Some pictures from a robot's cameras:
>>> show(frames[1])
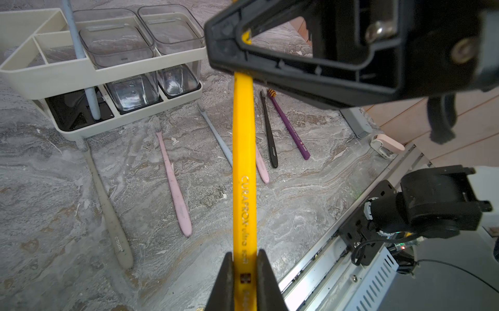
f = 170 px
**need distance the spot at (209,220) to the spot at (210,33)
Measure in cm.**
~23.5 centimetres

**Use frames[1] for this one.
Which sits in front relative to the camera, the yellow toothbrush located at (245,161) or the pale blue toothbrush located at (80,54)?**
The yellow toothbrush

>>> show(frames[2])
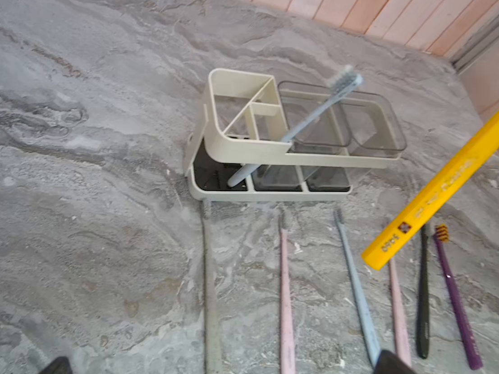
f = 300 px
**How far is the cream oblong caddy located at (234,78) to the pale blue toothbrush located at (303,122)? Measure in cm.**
~8.2 centimetres

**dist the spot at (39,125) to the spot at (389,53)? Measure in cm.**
~66.4 centimetres

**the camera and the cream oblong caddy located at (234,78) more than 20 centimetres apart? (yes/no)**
Yes

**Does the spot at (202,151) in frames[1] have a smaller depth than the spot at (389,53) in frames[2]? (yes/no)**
Yes

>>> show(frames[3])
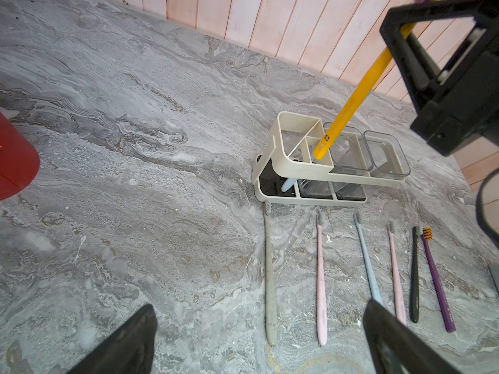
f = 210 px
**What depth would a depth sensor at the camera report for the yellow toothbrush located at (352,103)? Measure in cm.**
~19.7 centimetres

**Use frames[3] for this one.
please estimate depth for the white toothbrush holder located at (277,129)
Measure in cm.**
~27.4 centimetres

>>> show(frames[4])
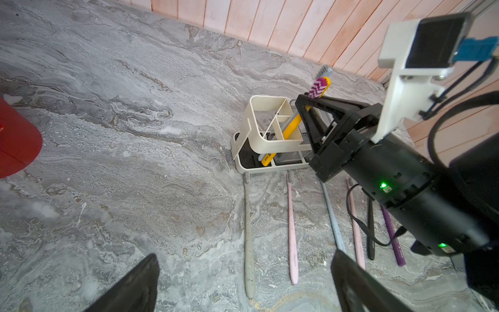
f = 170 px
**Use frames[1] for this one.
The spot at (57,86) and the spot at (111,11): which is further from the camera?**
The spot at (111,11)

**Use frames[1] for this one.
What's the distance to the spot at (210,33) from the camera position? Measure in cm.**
~7.8 centimetres

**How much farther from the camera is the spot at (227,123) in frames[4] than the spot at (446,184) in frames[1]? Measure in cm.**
13.4 centimetres

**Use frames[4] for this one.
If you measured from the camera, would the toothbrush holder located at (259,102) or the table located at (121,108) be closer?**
The toothbrush holder

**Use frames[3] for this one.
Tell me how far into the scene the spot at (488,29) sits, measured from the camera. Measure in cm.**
~9.5 centimetres

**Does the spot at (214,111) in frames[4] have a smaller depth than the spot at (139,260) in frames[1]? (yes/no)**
No

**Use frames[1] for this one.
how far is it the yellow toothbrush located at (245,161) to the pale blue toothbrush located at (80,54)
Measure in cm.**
~22.6 centimetres

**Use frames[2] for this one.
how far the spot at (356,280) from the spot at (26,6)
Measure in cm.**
~53.3 centimetres

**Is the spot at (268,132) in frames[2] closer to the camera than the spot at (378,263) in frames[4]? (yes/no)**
Yes

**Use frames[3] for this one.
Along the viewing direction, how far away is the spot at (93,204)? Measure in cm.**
~27.8 centimetres

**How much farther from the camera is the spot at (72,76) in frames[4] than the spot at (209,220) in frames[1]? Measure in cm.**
4.6 centimetres

